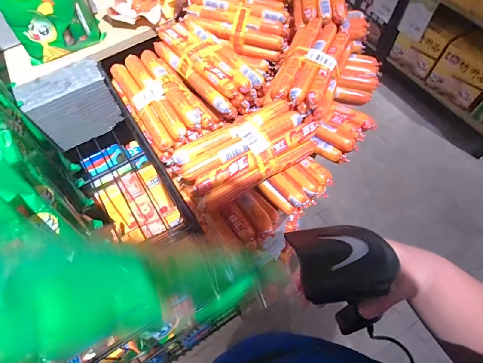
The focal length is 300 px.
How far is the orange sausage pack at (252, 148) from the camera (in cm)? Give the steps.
Edges: (191, 187), (317, 124)
Physical size ≈ 16.2 cm
Apparent size = √((317 − 191)² + (187 − 124)²) = 141 px
Depth = focal length × physical size ÷ apparent size = 300 × 16.2 ÷ 141 = 34.5 cm
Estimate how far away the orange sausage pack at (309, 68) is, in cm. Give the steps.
Edges: (331, 21), (292, 108)
Physical size ≈ 13.0 cm
Apparent size = √((331 − 292)² + (108 − 21)²) = 95 px
Depth = focal length × physical size ÷ apparent size = 300 × 13.0 ÷ 95 = 41.1 cm
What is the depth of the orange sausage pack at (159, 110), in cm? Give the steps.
Edges: (130, 54), (191, 141)
Physical size ≈ 13.7 cm
Apparent size = √((191 − 130)² + (141 − 54)²) = 106 px
Depth = focal length × physical size ÷ apparent size = 300 × 13.7 ÷ 106 = 38.8 cm
